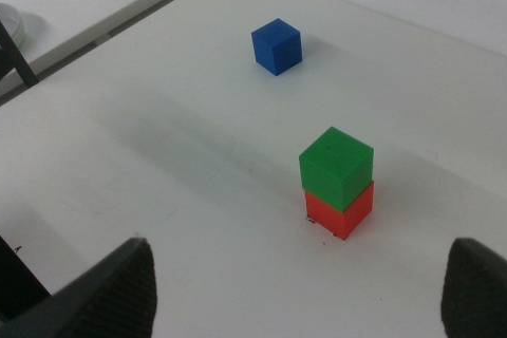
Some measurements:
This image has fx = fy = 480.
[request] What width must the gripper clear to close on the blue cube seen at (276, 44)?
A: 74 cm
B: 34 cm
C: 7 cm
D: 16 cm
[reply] C: 7 cm
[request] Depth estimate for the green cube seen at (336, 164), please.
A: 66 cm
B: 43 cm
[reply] B: 43 cm
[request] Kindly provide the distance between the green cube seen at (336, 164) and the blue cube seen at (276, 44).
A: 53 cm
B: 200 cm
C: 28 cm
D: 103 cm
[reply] C: 28 cm
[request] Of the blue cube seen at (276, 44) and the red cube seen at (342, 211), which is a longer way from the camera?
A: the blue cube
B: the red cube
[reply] A: the blue cube
